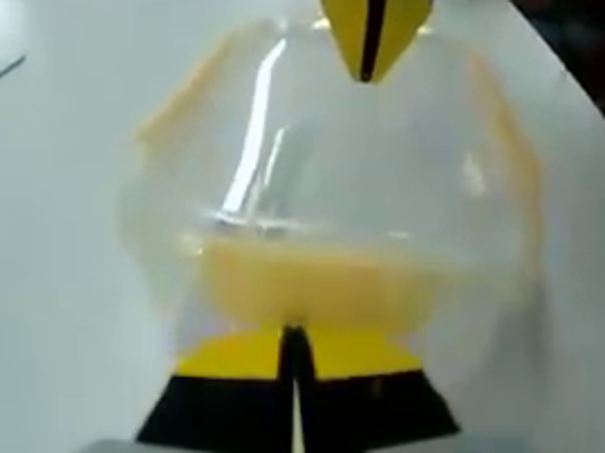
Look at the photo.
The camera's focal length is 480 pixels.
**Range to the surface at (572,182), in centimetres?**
26.6 cm

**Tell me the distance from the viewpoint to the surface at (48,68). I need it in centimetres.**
40.5 cm

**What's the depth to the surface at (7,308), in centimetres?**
19.6 cm

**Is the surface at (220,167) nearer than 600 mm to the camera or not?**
yes

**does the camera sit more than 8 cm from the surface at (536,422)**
yes

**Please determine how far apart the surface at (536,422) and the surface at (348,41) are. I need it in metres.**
0.174 m

